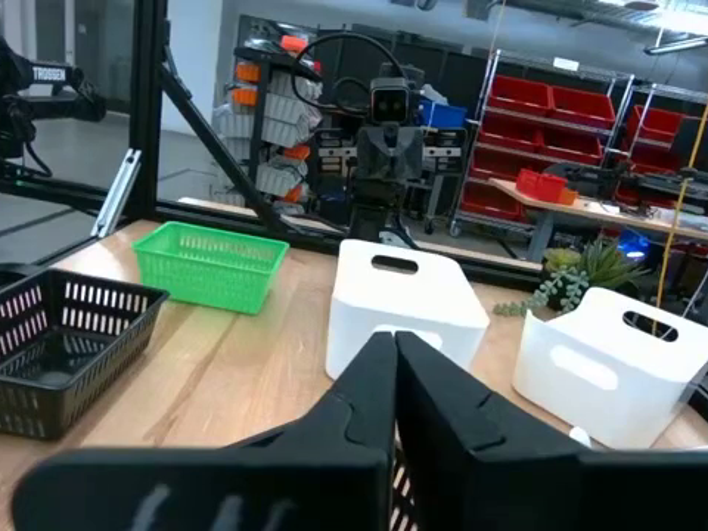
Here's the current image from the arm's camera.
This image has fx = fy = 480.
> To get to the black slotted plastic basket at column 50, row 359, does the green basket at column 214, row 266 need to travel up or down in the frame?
down
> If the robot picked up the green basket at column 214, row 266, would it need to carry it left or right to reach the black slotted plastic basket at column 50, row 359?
left
